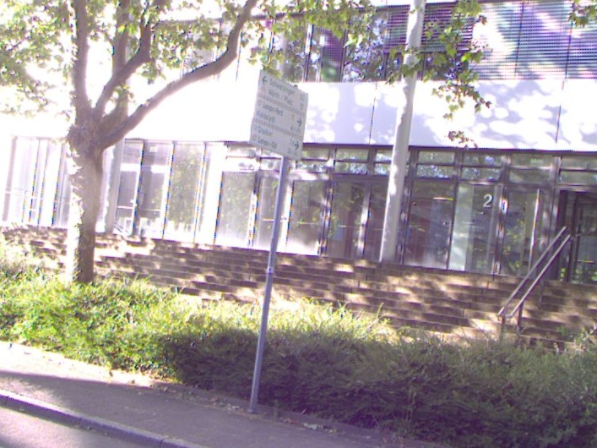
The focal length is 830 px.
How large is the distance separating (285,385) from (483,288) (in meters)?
8.58

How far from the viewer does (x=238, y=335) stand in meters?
10.1

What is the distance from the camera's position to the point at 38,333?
1116cm

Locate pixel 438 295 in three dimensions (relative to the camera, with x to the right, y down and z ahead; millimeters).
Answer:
(2762, 1381, 16645)

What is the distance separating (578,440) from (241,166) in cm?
1953

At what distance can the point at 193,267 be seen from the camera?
1955 centimetres

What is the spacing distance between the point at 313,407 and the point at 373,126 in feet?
49.2

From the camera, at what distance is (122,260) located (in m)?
20.2

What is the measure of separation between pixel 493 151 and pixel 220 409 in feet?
47.5

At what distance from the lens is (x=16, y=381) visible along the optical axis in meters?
9.38

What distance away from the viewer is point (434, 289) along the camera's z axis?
16.9 m

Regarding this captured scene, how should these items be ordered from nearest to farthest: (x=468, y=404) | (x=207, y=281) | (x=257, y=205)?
1. (x=468, y=404)
2. (x=207, y=281)
3. (x=257, y=205)

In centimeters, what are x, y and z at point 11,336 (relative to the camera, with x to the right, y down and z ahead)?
(-404, 152, 1144)

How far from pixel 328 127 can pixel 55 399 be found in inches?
641

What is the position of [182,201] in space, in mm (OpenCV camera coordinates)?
(-5106, -944, 36607)

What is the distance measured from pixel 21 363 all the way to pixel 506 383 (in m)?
5.97

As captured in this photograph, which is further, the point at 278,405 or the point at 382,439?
the point at 278,405

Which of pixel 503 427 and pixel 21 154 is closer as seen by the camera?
pixel 503 427

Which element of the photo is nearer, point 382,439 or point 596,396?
point 596,396

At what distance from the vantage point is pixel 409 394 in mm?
8628

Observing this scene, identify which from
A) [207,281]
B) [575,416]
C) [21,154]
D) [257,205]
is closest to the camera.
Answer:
[575,416]

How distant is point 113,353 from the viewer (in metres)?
10.5

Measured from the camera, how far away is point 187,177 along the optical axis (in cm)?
3664
